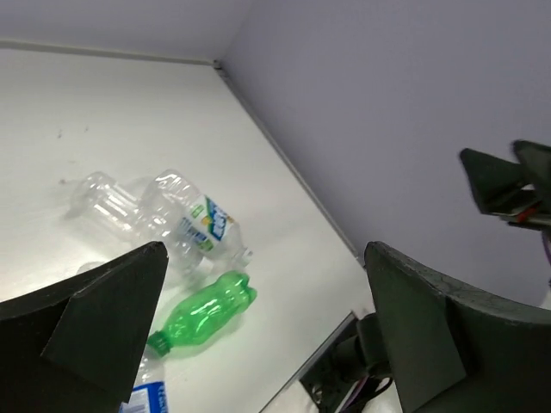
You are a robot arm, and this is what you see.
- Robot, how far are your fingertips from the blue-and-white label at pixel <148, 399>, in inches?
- About 11.3 in.
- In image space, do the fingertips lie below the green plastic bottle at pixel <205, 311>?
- No.
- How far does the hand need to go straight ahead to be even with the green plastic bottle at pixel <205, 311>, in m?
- About 0.097 m along the axis.
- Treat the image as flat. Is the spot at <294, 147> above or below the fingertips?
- The spot at <294, 147> appears above the fingertips in the image.
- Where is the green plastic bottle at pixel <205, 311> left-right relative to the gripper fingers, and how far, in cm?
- It's 9.1 cm to the left.
